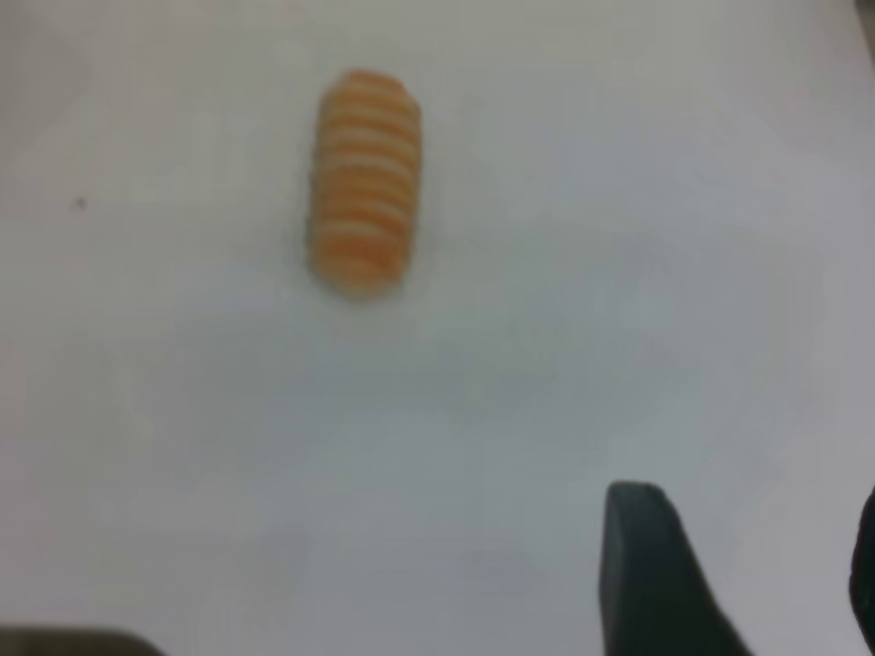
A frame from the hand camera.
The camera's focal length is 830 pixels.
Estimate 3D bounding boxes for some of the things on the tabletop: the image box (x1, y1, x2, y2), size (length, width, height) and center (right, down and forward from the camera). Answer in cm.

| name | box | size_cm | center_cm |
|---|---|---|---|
| orange striped toy | [309, 71, 421, 297] | [14.2, 6.0, 4.4] | [-4.2, -8.3, 49.5] |

